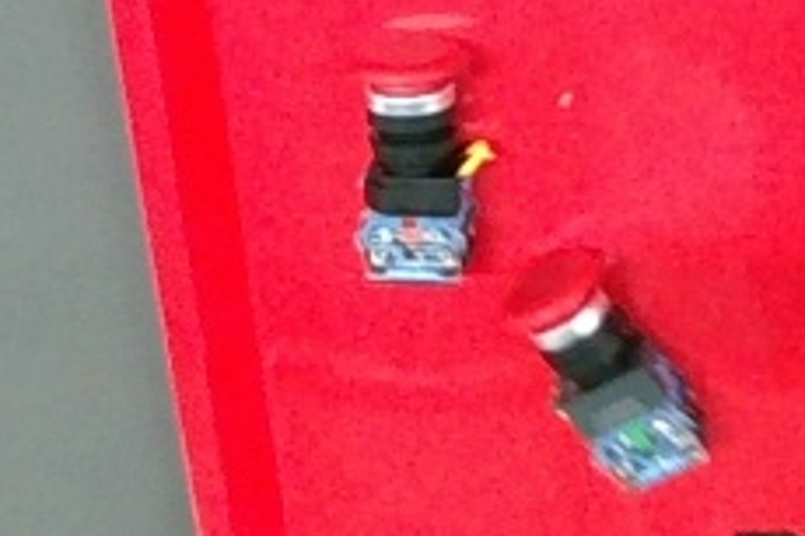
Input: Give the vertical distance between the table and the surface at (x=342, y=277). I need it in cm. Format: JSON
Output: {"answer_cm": 0.0}
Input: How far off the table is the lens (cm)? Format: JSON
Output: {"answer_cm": 43.6}
